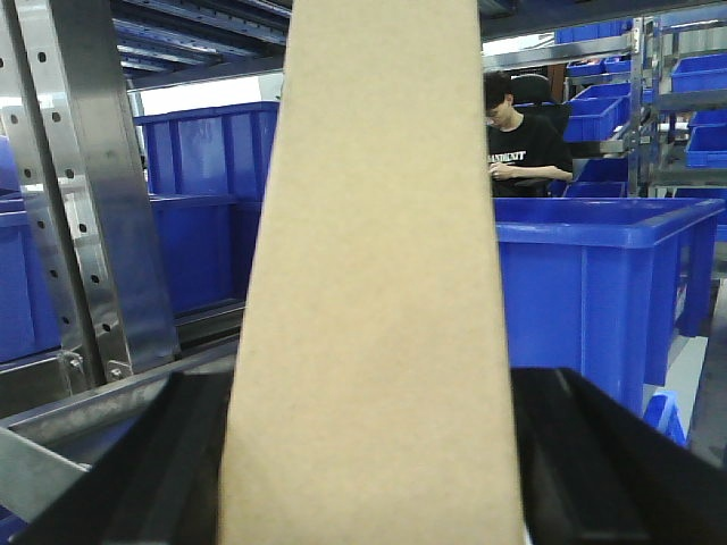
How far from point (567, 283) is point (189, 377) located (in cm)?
40.5

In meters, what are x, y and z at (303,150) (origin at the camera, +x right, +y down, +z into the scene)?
(-0.010, -0.018, 0.098)

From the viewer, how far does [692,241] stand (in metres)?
0.778

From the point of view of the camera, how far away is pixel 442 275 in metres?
0.092

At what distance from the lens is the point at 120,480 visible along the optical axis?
0.076 metres

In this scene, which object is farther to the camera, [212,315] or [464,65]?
[212,315]

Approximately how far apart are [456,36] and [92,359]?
58.8cm

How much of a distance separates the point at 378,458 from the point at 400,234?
0.035 metres

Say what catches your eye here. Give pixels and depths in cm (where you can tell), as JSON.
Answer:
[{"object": "box", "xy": [376, 284], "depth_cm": 9.2}, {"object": "seated person", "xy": [517, 142]}]

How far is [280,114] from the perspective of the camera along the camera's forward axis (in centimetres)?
10.1

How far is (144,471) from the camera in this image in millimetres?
78

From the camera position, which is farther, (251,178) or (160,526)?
(251,178)

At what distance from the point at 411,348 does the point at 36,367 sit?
2.063 feet

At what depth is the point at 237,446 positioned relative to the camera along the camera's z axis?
3.45 inches

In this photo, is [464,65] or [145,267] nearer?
[464,65]

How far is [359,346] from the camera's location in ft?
0.293

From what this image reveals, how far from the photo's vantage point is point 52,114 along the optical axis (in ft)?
1.668

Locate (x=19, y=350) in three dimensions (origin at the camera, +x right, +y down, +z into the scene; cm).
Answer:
(-40.3, 11.3, 66.3)
